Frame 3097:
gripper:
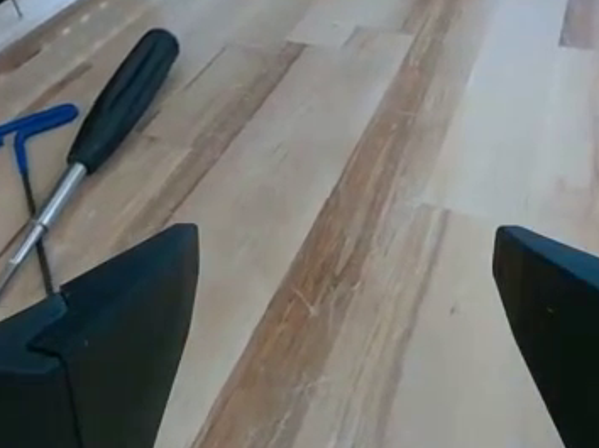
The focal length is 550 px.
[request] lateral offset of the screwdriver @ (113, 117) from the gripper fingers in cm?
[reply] The lateral move that lines the hand up with the screwdriver @ (113, 117) is 11.5 centimeters left.
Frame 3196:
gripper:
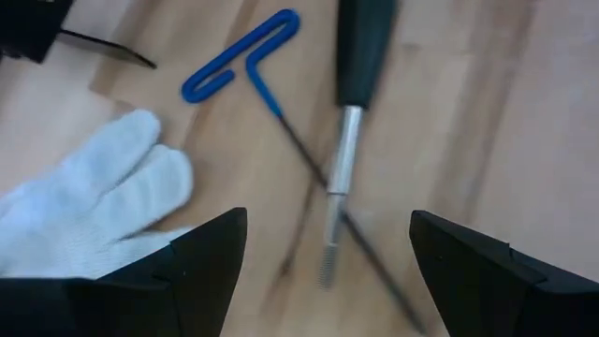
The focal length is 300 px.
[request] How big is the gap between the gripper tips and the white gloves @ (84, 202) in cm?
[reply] From the fingertips, the distance to the white gloves @ (84, 202) comes to 14.2 centimeters.
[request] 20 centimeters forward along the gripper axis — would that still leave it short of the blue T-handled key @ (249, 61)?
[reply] no
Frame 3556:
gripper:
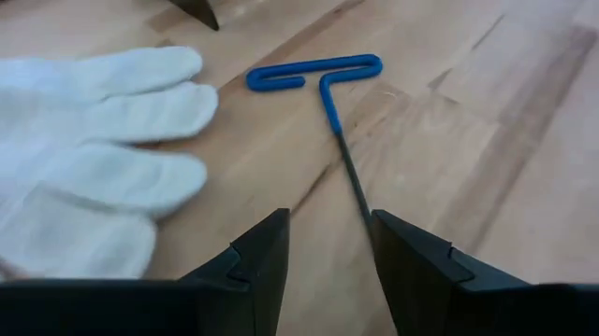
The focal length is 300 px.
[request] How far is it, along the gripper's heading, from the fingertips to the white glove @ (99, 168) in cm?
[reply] Projected onto the approach axis, the distance from the fingertips to the white glove @ (99, 168) comes to 2.5 centimeters.
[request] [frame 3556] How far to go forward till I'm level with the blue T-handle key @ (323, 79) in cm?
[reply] Counting only the direction the gripper points, the blue T-handle key @ (323, 79) is ahead of the jaw tips by 8.1 centimeters.
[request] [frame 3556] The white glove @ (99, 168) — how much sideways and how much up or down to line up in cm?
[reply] To line the gripper up with the white glove @ (99, 168), it should move 9.7 centimeters left and 1.3 centimeters up.
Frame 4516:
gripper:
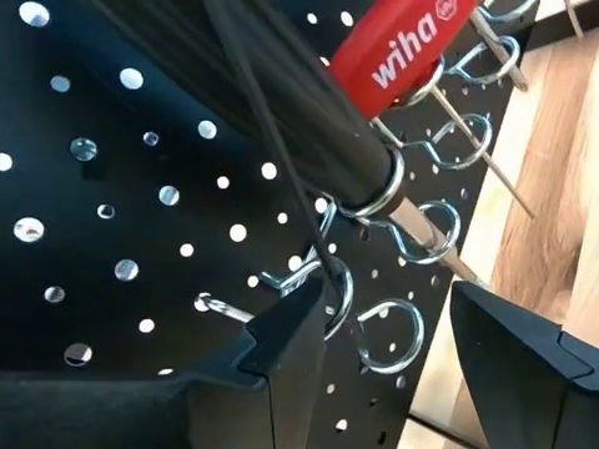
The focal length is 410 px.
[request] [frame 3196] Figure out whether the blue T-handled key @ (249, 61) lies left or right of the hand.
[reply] To bring the tool in line with the blue T-handled key @ (249, 61), nudge it left.
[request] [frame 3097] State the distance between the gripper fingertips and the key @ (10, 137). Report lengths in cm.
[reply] Distance from the fingertips to the key @ (10, 137): 30.0 centimeters.
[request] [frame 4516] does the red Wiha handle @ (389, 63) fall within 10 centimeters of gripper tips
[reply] yes
